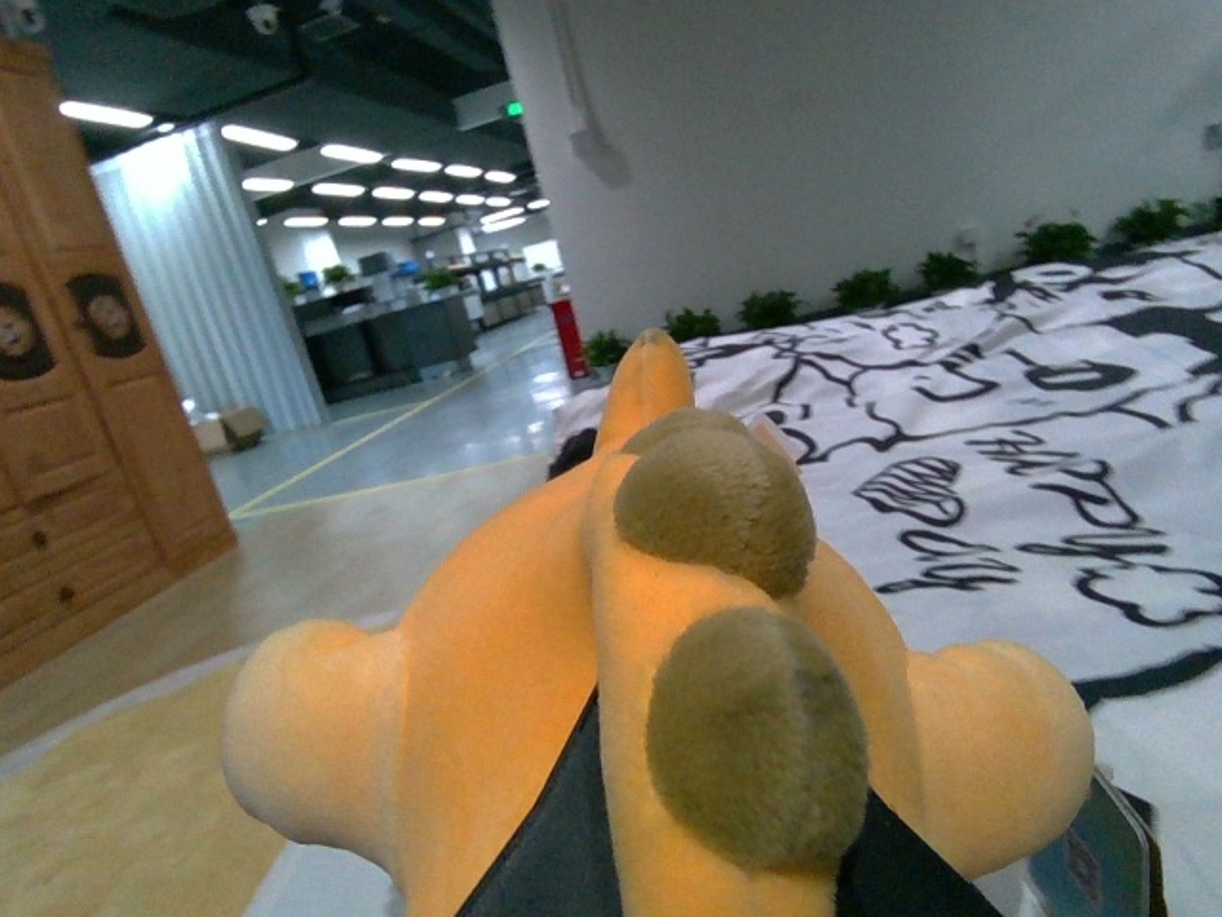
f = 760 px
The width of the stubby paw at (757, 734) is 17mm.
